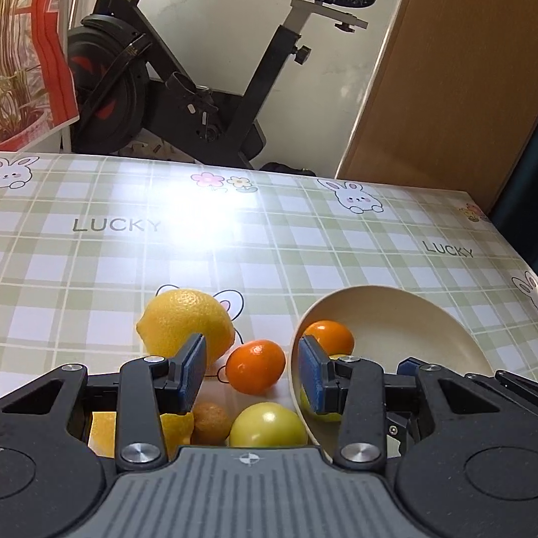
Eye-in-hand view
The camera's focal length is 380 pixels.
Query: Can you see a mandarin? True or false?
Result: true
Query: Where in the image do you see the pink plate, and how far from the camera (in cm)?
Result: no pink plate in this image
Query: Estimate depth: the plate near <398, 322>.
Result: roughly 32.4 cm
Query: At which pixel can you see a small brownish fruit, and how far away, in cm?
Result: <211, 422>, 21.1 cm
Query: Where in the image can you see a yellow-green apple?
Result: <266, 424>
